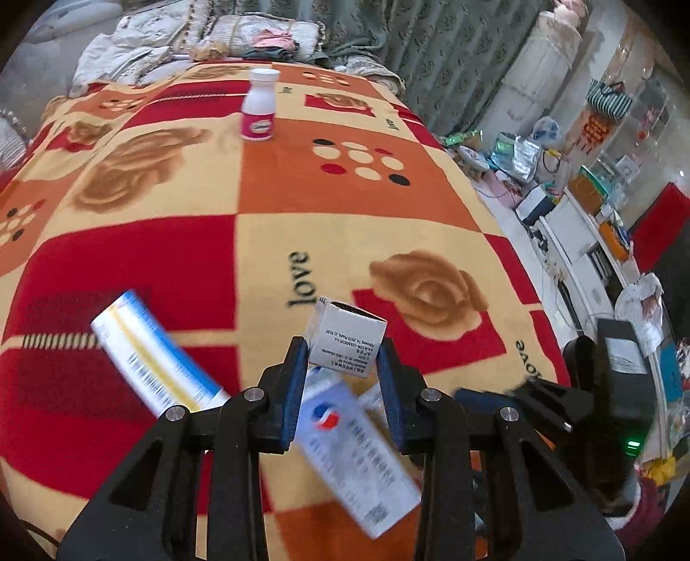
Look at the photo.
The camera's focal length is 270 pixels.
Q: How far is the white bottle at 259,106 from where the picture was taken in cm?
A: ~29.2 cm
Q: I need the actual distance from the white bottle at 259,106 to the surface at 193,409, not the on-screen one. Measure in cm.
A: ~35.7 cm
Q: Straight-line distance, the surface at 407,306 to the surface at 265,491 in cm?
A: ~19.5 cm
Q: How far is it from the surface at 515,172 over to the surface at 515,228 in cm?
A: ~50.5 cm
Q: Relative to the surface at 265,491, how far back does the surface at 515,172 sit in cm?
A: ~146.3 cm
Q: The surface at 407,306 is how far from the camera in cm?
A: ~24.2 cm
